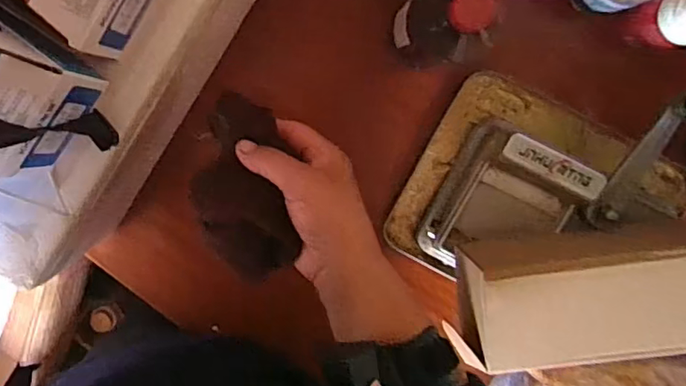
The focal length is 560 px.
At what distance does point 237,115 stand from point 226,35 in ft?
0.515

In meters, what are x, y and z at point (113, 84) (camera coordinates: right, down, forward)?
(-0.160, -0.076, 0.367)

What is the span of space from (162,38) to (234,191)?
0.117m

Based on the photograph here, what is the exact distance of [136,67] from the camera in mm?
369

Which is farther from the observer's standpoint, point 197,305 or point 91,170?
point 197,305

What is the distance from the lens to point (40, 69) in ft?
0.913

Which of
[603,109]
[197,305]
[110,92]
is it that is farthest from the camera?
[603,109]

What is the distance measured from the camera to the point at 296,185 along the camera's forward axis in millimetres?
366

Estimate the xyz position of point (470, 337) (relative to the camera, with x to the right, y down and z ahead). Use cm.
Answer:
(11.1, 13.1, 53.9)

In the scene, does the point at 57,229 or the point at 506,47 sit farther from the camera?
the point at 506,47

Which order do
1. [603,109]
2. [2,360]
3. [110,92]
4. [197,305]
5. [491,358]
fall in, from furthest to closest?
[2,360], [603,109], [197,305], [491,358], [110,92]

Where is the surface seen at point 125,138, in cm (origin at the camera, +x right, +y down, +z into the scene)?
(-15.8, -4.0, 38.5)

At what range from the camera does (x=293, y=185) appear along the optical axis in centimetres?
36.6

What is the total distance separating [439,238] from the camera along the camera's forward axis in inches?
22.03

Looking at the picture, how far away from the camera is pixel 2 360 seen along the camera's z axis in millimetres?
864

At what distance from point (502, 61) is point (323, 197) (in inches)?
16.50

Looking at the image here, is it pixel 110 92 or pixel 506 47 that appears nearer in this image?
pixel 110 92

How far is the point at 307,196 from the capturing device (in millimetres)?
365

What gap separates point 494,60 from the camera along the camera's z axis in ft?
2.307

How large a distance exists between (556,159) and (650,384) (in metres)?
0.247

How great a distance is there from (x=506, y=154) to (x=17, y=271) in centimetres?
41.8

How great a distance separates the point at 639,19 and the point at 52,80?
0.496 meters

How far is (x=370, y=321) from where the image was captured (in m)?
0.373
